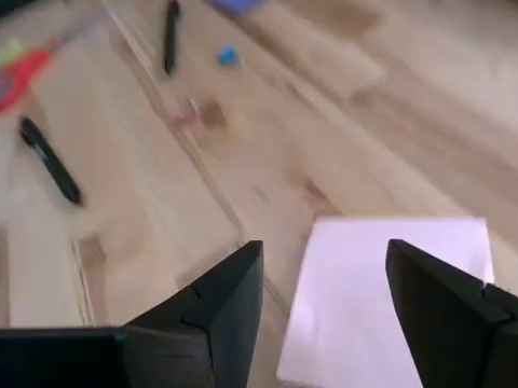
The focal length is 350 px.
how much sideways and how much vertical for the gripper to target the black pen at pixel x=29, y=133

left 0.237 metres; up 0.002 metres

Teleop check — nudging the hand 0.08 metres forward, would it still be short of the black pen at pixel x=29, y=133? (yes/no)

yes

